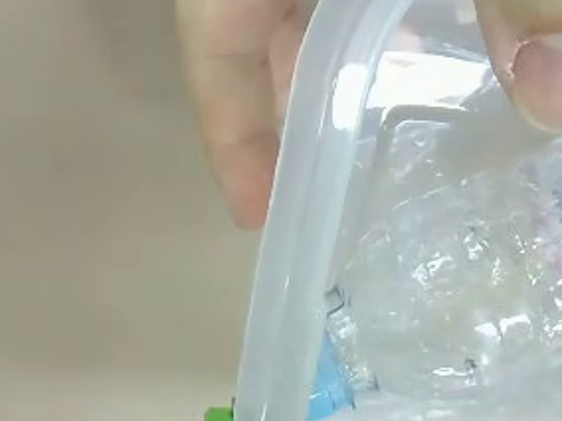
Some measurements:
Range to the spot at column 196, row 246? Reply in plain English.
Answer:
Relative to the camera, the spot at column 196, row 246 sits at a depth of 33.0 cm.
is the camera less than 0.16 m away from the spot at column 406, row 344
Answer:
No.
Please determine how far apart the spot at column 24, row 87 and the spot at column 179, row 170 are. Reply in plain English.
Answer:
The distance from the spot at column 24, row 87 to the spot at column 179, row 170 is 7.7 cm.
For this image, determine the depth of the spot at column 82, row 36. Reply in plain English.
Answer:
In camera coordinates, the spot at column 82, row 36 has a depth of 28.8 cm.
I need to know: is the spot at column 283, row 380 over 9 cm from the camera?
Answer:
Yes.
